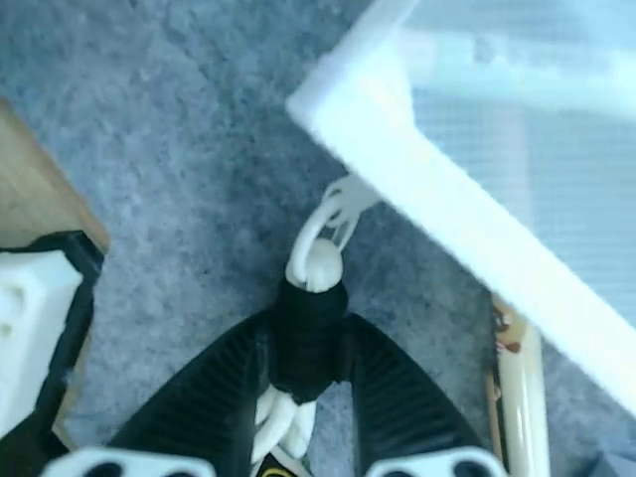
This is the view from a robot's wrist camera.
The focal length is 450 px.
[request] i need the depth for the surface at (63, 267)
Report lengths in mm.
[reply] approx. 123 millimetres
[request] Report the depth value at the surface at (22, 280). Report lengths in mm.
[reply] approx. 113 millimetres
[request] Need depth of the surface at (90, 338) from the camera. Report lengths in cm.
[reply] approx. 13.2 centimetres
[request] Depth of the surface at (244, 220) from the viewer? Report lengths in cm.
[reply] approx. 12.1 centimetres
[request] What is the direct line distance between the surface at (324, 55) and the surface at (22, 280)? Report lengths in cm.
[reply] approx. 9.4 centimetres
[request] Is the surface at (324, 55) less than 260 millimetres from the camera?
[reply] yes
